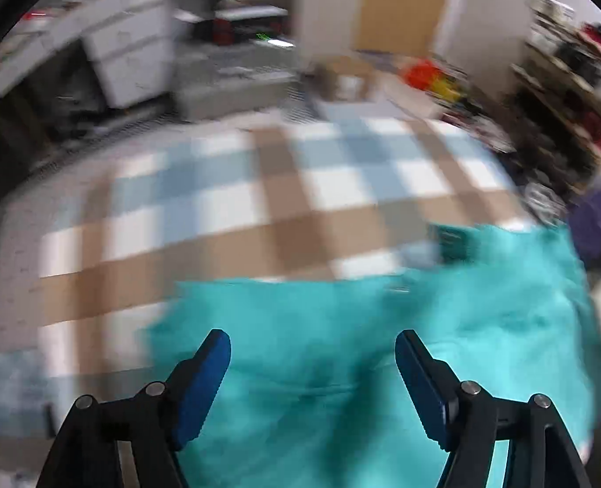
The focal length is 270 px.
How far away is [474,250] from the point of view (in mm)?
197

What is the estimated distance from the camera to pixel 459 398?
6.3 cm

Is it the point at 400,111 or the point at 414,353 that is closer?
the point at 414,353

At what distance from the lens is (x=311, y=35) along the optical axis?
0.931 m

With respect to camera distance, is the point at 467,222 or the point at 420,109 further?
the point at 420,109

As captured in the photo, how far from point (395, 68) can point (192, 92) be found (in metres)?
1.139

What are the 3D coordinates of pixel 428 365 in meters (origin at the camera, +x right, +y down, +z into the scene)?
(0.046, 0.043, 0.082)

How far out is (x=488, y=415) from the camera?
0.169 ft

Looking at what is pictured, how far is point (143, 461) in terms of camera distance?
40mm

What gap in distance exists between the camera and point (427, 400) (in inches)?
2.87

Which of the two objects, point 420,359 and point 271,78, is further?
point 271,78

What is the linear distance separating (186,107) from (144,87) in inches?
13.25

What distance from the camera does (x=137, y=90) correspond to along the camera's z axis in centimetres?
91.9

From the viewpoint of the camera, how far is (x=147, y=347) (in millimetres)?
214

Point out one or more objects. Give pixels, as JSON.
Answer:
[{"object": "teal garment", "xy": [356, 361]}]

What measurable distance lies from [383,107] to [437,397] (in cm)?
123.8

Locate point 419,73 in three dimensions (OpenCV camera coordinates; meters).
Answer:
(0.625, -0.936, 1.149)
